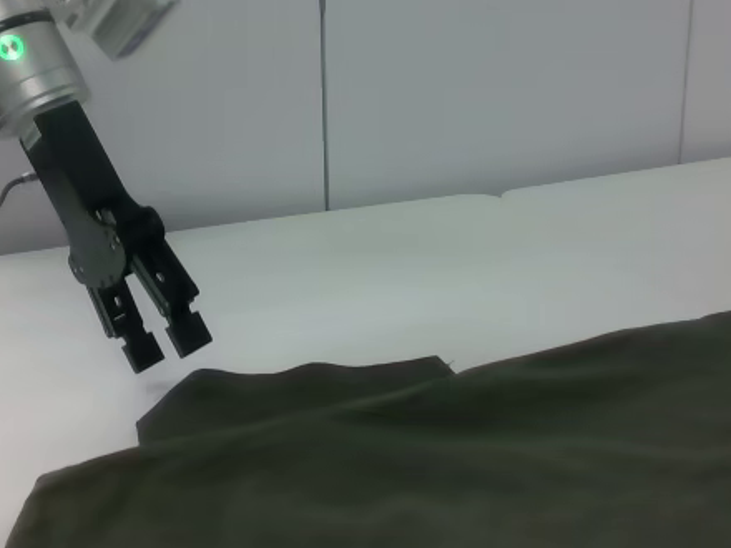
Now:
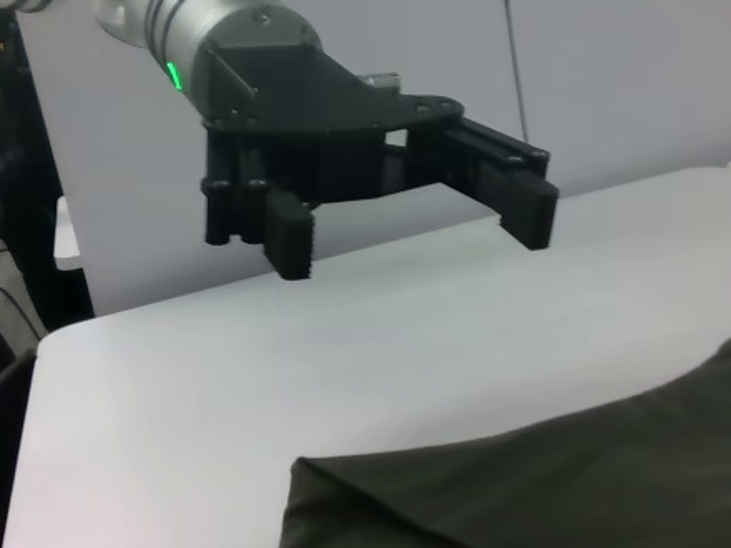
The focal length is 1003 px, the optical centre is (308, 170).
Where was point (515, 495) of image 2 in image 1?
[247, 492]
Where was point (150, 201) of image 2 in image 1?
out of view
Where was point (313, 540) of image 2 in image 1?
[45, 524]
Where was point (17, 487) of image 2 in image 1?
out of view
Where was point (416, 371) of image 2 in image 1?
[180, 362]
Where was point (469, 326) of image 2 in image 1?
[239, 322]
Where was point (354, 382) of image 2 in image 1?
[118, 368]
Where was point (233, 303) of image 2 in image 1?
[10, 275]
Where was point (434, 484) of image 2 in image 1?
[173, 476]
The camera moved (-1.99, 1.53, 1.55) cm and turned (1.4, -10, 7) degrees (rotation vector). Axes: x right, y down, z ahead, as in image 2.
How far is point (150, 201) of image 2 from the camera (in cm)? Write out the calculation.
In image 1: out of view, so can't triangulate
Depth ≈ 86.3 cm
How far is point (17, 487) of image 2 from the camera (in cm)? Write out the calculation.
In image 1: out of view, so can't triangulate
Depth ≈ 59.1 cm
